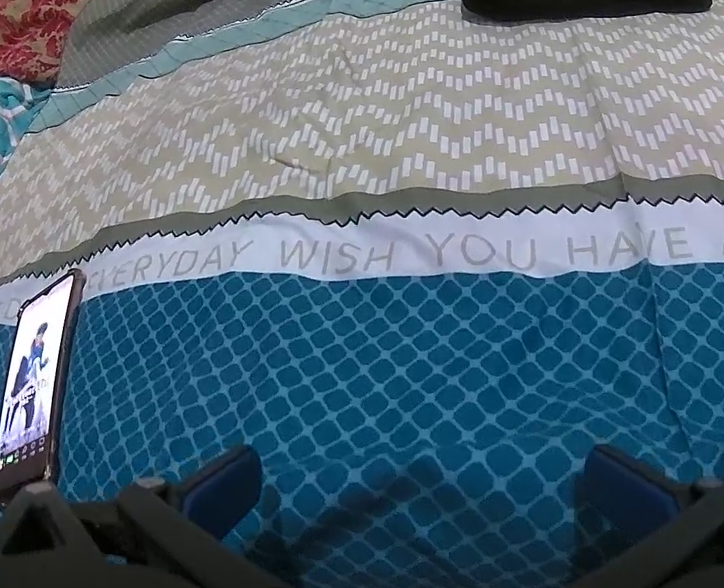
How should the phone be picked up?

Grip it gently by its side edges, without pressing on the screen.

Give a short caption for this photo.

A gripper reaches over a patterned bedspread with printed words and a phone lying on it.

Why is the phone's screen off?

It isn't; the screen is lit.

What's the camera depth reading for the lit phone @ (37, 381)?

10.6 inches.

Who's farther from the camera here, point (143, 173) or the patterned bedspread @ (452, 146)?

Point (143, 173).

